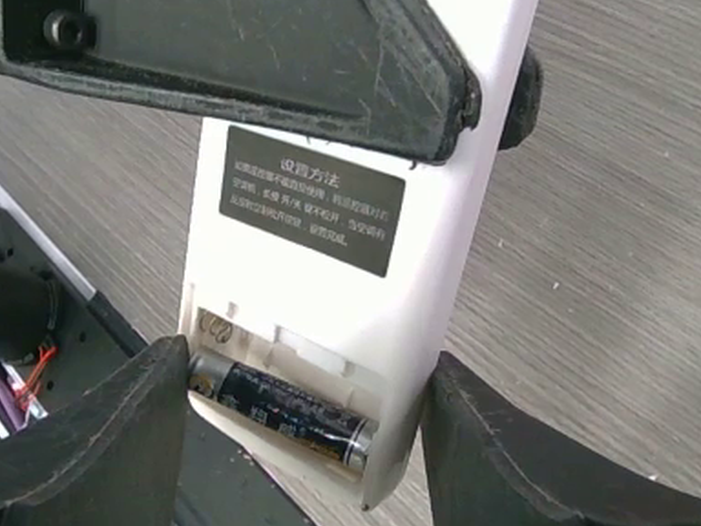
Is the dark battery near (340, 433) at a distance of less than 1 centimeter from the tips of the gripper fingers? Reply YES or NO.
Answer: NO
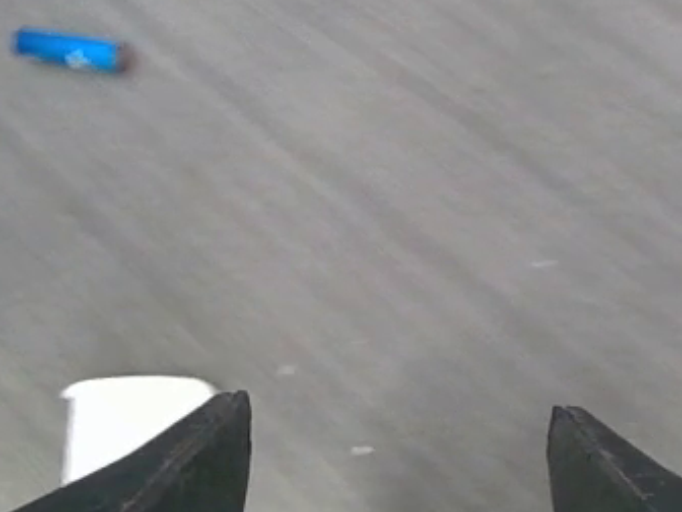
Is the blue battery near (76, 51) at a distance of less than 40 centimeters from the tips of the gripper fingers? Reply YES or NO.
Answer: YES
